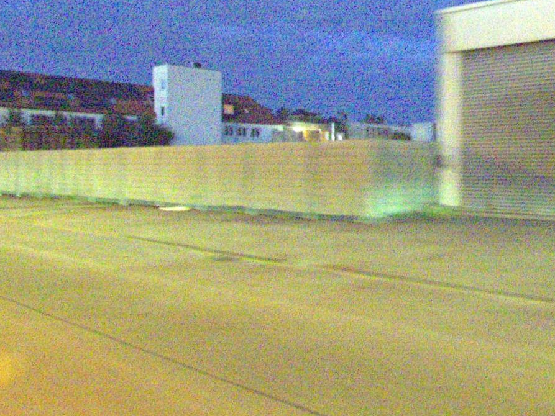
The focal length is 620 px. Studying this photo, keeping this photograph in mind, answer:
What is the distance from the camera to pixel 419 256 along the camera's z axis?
36.3 feet

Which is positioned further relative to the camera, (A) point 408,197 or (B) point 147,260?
(A) point 408,197

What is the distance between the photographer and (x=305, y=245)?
13.0 m

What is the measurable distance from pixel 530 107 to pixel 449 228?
3609 millimetres

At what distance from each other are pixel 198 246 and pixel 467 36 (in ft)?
28.9

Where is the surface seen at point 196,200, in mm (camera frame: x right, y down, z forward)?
(-2549, -266, 20592)

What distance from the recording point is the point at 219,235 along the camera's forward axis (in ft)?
50.6

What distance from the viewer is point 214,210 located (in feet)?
65.2

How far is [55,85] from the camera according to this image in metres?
77.9

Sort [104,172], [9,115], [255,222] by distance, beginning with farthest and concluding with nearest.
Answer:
[9,115] → [104,172] → [255,222]

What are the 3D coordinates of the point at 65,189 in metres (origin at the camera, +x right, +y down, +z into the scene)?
(-8.81, -0.81, 27.77)

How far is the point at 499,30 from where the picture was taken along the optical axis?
1520 centimetres

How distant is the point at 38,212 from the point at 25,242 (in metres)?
10.5

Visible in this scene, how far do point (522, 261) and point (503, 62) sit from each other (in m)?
7.35

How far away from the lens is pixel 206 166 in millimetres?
20086

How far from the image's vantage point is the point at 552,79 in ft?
46.7

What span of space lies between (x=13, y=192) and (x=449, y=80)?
76.9ft

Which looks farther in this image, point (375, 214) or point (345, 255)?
point (375, 214)

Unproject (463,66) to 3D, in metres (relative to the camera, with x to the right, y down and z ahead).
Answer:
(5.06, -3.72, 16.11)

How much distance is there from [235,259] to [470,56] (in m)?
8.63

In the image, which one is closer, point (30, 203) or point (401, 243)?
point (401, 243)

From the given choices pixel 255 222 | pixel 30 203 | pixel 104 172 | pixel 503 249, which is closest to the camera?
pixel 503 249

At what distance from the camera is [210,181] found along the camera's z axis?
65.6 feet
